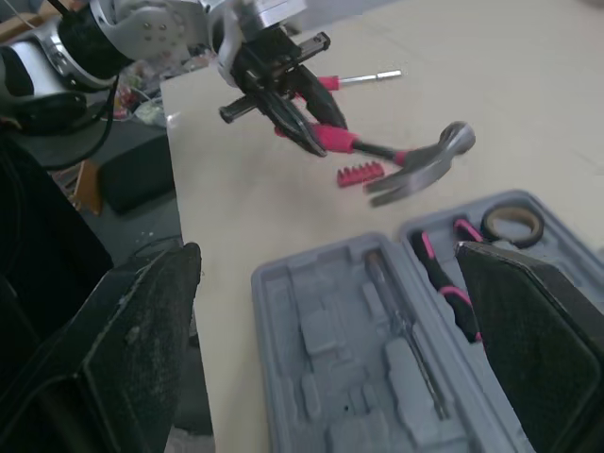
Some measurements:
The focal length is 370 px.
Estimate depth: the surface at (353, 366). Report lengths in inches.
around 9.9 in
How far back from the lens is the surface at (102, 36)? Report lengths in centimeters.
around 29.9 cm
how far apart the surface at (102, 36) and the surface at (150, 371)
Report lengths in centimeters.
around 32.6 cm
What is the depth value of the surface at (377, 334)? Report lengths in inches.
around 10.4 in
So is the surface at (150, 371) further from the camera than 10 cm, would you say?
no
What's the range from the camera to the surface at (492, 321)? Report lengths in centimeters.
around 8.3 cm
